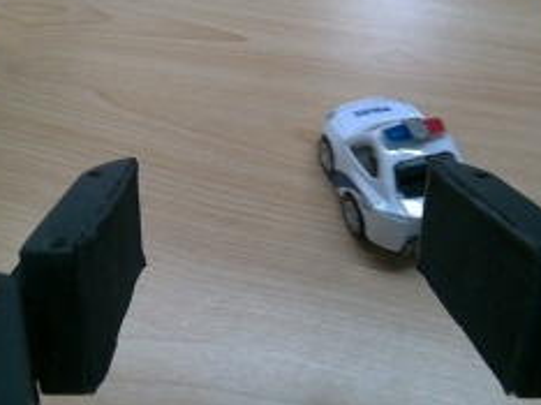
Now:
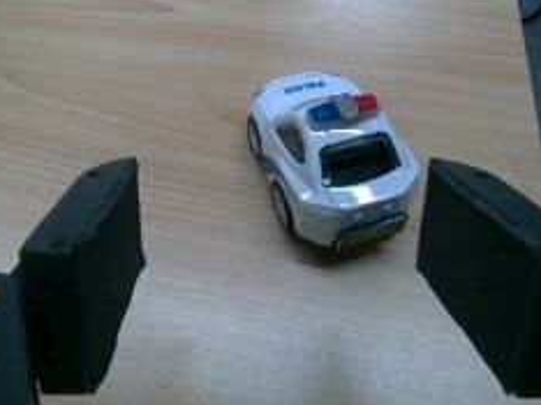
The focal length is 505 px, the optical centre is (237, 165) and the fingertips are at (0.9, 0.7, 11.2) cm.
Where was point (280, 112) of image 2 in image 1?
[354, 132]
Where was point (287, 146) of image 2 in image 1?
[362, 163]
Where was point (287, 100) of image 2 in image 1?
[359, 122]
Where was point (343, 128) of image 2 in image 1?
[412, 148]
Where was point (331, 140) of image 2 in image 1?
[403, 157]
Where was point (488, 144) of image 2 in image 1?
[538, 167]
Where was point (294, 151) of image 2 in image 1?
[368, 167]
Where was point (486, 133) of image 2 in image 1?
[535, 157]
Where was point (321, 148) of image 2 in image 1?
[395, 164]
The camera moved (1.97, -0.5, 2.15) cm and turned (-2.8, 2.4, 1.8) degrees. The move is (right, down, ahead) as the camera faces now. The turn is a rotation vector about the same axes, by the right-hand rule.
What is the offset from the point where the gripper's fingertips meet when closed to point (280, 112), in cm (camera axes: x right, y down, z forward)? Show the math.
Same point in image 1: (354, 132)
Lens distortion: small
Corrected for the turn = (354, 132) rotated by (2.8, -2.4, -1.8) degrees = (331, 104)
Disparity in x = 331 - 280 = 51 px
Pixels from centre = 331 - 237 = 94 px
Depth = (focal length * move right - pixels from centre * move ahead) / disparity = (505 * 1.97 - 94 * 2.15) / 51 = (994.85 - 202.1) / 51 = 792.75 / 51 = 15.5 cm
Right of the camera = (x - centre x) * depth / focal length = (280 - 237) * 15.5 / 505 = 1.3 cm
Down from the camera = (y - centre y) * depth / focal length = (112 - 165) * 15.5 / 505 = -1.6 cm
Offset = (right, down, depth) - fingertips = (1.3, -1.6, 15.5) - (0.9, 0.7, 11.2) = (0.4, -2.3, 4.3) cm
Between the fingers? no
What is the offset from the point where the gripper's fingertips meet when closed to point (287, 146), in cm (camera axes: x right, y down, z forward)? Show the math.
Same point in image 1: (362, 163)
Lens distortion: small
Corrected for the turn = (362, 163) rotated by (2.8, -2.4, -1.8) degrees = (339, 135)
Disparity in x = 339 - 287 = 52 px
Pixels from centre = 339 - 237 = 102 px
Depth = (focal length * move right - pixels from centre * move ahead) / disparity = (505 * 1.97 - 102 * 2.15) / 52 = (994.85 - 219.3) / 52 = 775.55 / 52 = 14.9 cm
Right of the camera = (x - centre x) * depth / focal length = (287 - 237) * 14.9 / 505 = 1.5 cm
Down from the camera = (y - centre y) * depth / focal length = (146 - 165) * 14.9 / 505 = -0.6 cm
Offset = (right, down, depth) - fingertips = (1.5, -0.6, 14.9) - (0.9, 0.7, 11.2) = (0.6, -1.3, 3.7) cm
Between the fingers? no
